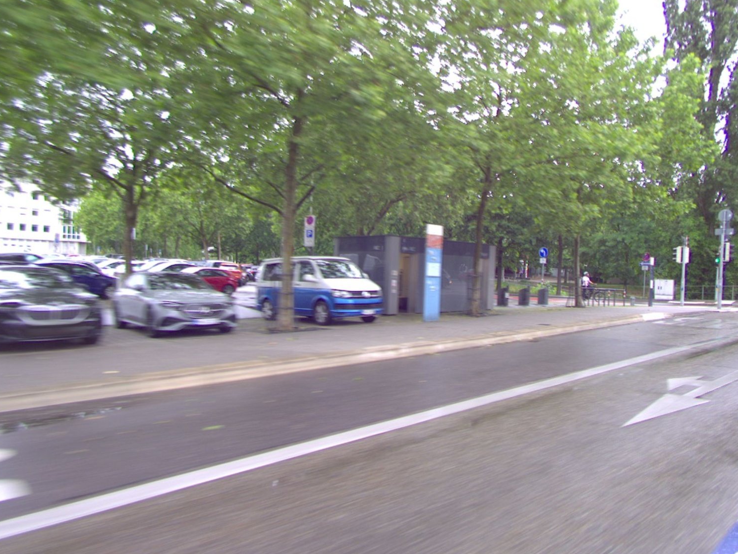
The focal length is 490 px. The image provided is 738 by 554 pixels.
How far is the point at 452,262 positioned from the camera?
1848cm

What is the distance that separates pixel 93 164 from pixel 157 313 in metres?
11.9

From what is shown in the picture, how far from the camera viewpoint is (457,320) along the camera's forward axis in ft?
48.1

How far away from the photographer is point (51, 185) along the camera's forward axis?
727 inches

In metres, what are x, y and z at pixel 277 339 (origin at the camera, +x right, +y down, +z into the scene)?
(-1.86, 1.22, 9.93)

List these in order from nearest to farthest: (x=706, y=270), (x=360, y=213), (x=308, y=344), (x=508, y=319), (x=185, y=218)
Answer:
(x=308, y=344)
(x=508, y=319)
(x=360, y=213)
(x=706, y=270)
(x=185, y=218)

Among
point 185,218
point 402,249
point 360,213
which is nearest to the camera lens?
point 402,249

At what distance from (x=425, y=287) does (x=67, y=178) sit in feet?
51.0

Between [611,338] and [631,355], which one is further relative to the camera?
[611,338]

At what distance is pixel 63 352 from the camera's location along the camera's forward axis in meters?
8.05

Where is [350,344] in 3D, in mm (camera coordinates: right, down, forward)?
(-353, 1234, 9360)

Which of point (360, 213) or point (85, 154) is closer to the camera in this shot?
point (85, 154)

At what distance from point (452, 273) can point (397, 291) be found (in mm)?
2469

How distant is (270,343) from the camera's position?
9.43 m

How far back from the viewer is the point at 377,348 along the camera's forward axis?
9.03m

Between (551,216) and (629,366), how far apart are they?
12.6m

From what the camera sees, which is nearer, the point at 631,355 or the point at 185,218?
the point at 631,355

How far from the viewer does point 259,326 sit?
499 inches

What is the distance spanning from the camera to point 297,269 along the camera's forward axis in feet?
47.9

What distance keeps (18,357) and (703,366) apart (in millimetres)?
11175

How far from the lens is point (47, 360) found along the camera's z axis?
7.43 m

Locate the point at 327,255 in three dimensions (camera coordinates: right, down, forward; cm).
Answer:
(-124, -60, 1455)

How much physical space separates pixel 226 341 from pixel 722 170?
33.7 metres
